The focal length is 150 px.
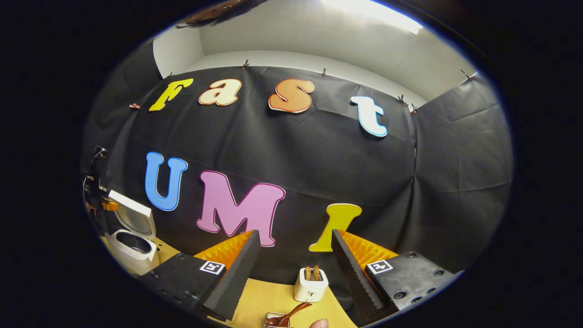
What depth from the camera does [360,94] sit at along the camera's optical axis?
0.720 meters

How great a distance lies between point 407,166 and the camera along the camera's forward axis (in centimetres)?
58.4

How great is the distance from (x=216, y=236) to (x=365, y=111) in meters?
1.000

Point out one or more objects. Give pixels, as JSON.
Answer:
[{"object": "chopstick holder", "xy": [272, 319]}, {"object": "rice cooker", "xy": [132, 241]}, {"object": "yellow table", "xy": [268, 296]}]

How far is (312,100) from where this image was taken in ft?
2.151

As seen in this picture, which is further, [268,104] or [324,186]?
[268,104]

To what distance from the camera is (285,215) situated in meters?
0.530

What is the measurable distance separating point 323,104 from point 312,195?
491mm

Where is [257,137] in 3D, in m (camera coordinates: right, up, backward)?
(-0.141, 0.137, -0.564)

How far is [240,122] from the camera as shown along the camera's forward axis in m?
0.569

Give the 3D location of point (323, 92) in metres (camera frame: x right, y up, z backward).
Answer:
(0.170, 0.467, -0.691)

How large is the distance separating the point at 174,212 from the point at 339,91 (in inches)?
44.24

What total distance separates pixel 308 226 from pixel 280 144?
0.386 m

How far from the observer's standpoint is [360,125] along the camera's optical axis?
0.616 meters

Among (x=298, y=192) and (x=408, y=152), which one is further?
(x=408, y=152)

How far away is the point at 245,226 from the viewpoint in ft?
1.669

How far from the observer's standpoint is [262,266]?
1.727 feet

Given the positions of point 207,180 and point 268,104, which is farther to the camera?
point 268,104
